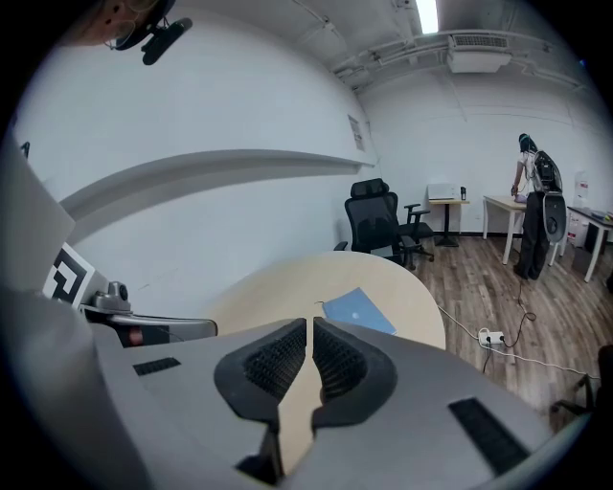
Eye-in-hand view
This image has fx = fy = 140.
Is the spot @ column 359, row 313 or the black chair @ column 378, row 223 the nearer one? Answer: spot @ column 359, row 313
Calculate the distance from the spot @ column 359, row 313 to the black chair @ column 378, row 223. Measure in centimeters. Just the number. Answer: 116.4
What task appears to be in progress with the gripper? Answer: The gripper appears to be positioned over a round table, possibly to handle the flat blue item lying on it.
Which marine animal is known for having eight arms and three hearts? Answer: The octopus.
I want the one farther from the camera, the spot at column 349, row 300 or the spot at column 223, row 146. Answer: spot at column 223, row 146
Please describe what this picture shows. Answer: The picture shows a fisheye view from a gripper in a white-walled room with a wooden floor, a light wood table holding a flat blue item, black chairs, and a person standing near desks in the background.
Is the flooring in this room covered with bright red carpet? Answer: No, the floor has a brownish-grey wood-plank appearance.
